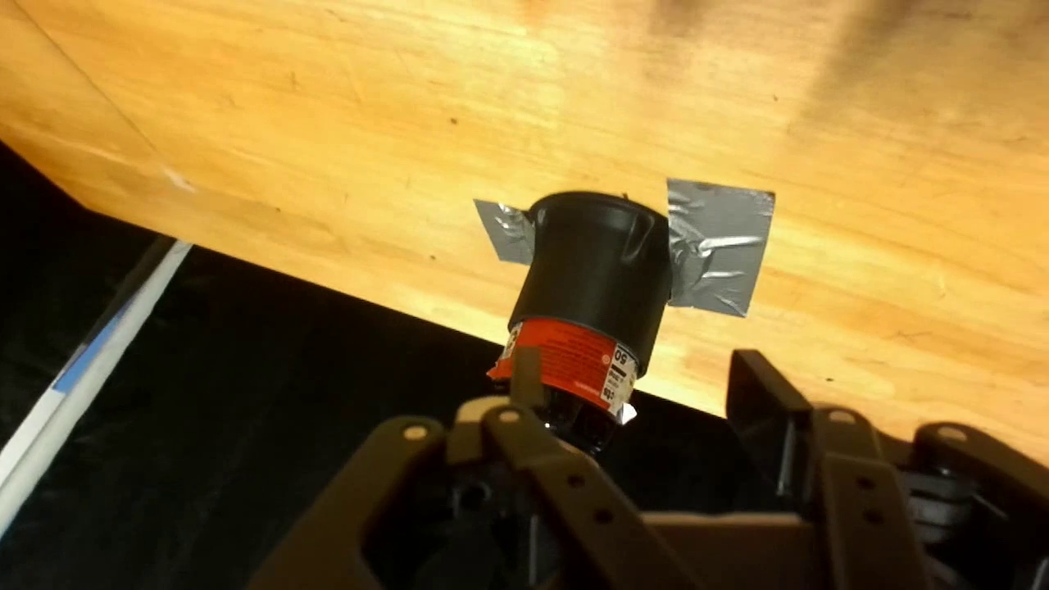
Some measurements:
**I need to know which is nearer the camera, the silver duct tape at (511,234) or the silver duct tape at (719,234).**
silver duct tape at (719,234)

